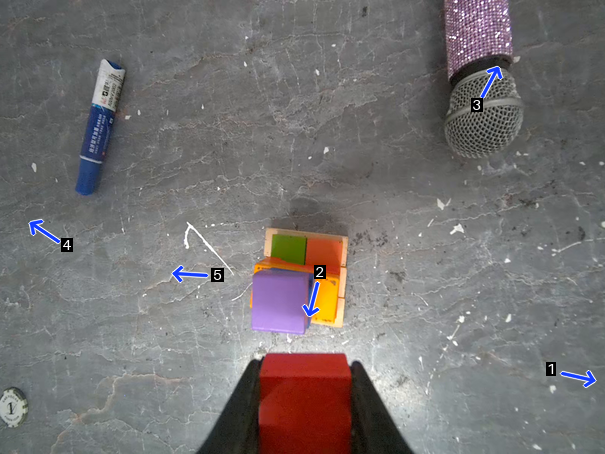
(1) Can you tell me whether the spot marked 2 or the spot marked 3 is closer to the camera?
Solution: the spot marked 2
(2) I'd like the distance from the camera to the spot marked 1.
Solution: about 199 mm
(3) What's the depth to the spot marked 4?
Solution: about 297 mm
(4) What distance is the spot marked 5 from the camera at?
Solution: about 264 mm
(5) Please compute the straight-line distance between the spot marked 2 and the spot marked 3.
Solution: about 203 mm
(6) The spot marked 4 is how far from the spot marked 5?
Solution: about 189 mm
